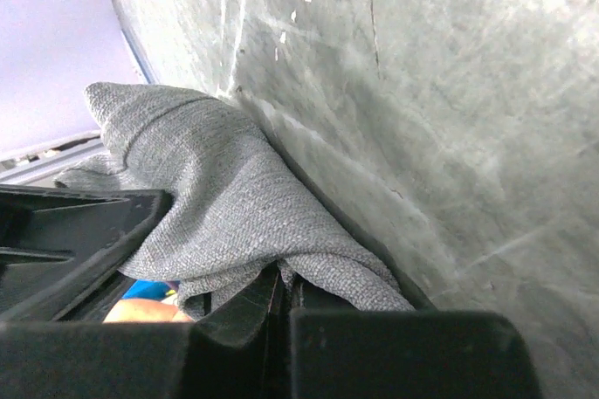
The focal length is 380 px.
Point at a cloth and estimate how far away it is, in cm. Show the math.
Pixel: (244, 222)
Edges: (159, 280), (285, 165)
Size in the image = sqrt((285 - 159)^2 + (280 - 165)^2) = 171 px
True size ≈ 5.5 cm
Depth = focal length * true size / size in the image = 380 * 5.5 / 171 = 12.2 cm
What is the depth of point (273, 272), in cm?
11.1
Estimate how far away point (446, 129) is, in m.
0.062
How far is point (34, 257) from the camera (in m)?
0.127
